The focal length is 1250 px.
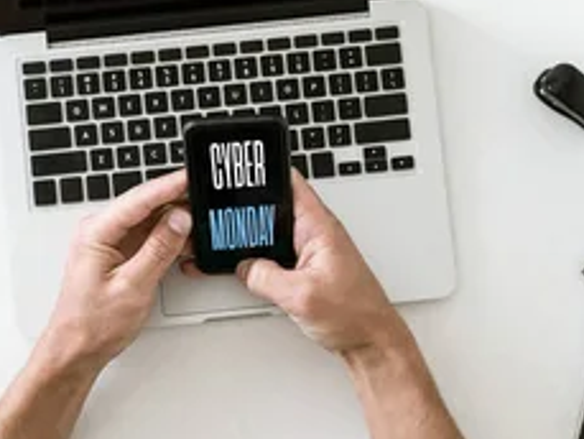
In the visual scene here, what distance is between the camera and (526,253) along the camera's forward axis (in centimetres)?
109

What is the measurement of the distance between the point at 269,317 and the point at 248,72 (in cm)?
21

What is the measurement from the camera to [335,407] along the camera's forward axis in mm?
1082

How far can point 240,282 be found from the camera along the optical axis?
1063mm

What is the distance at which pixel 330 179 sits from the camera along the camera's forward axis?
108 centimetres

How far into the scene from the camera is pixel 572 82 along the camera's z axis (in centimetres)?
107

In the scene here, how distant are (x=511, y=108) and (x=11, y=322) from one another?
48 centimetres

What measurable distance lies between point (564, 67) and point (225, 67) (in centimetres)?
29

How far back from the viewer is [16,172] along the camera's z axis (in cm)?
109

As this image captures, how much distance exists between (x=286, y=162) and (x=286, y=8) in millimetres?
175

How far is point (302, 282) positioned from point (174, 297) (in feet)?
0.41

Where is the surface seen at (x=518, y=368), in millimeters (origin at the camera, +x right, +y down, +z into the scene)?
(196, 128, 1085)

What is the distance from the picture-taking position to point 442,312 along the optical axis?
42.9 inches

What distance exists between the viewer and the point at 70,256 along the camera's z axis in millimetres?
1049

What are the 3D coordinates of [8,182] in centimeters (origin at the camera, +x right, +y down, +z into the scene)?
(-25, -3, 109)

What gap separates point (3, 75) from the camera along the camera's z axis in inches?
43.2

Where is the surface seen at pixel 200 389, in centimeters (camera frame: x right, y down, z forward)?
(-8, 15, 108)

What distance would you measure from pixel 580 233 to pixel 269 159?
30cm
